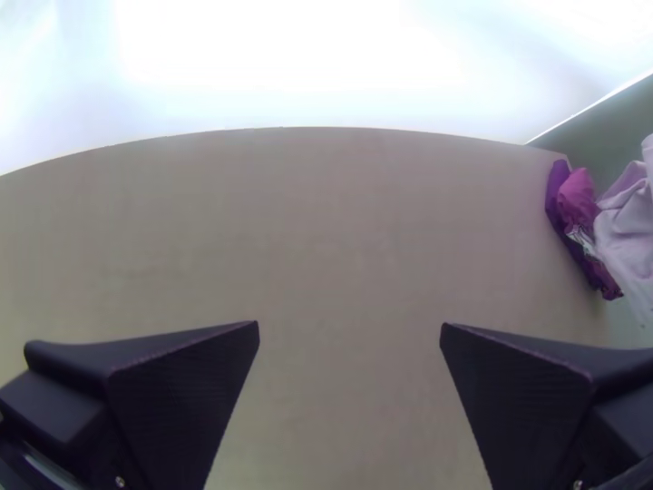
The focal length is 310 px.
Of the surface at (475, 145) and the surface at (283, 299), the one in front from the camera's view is the surface at (283, 299).
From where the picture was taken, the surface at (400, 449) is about 296 mm away.
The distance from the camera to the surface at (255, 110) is 594 mm.
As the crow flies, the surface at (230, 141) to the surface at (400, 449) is 395 mm.
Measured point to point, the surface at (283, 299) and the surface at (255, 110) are 456 mm apart.
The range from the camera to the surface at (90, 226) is 247 mm.
